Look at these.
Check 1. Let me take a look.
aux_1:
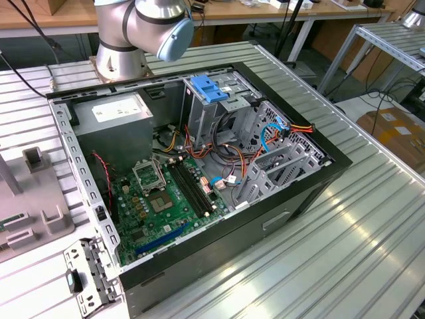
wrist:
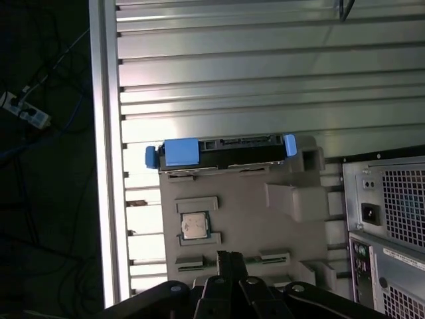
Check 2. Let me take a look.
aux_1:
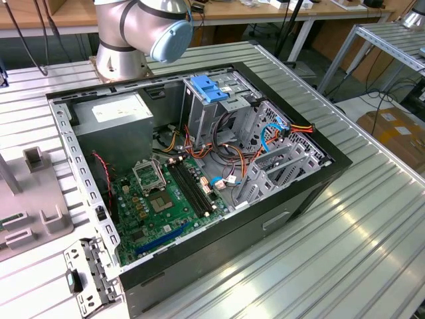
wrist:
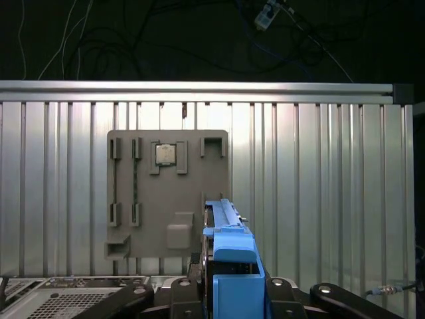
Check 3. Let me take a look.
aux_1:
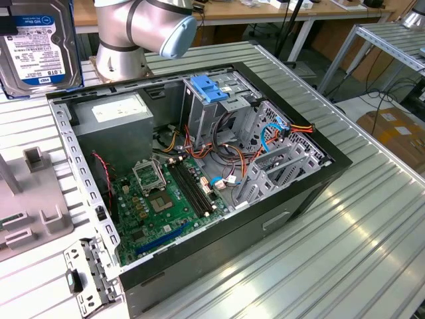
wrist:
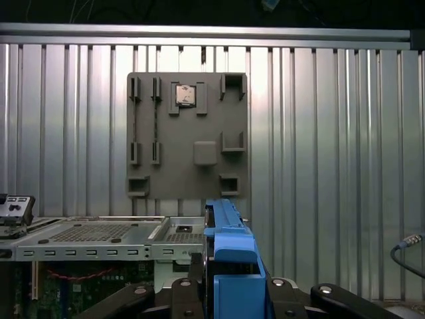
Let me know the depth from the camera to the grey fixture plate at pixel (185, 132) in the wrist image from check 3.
0.452 m
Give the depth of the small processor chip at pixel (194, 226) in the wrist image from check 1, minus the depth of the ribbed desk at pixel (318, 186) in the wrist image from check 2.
-0.130 m
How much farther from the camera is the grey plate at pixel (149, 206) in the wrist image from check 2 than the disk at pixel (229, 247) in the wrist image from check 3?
0.334 m
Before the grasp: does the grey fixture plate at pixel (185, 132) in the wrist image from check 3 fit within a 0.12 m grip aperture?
no
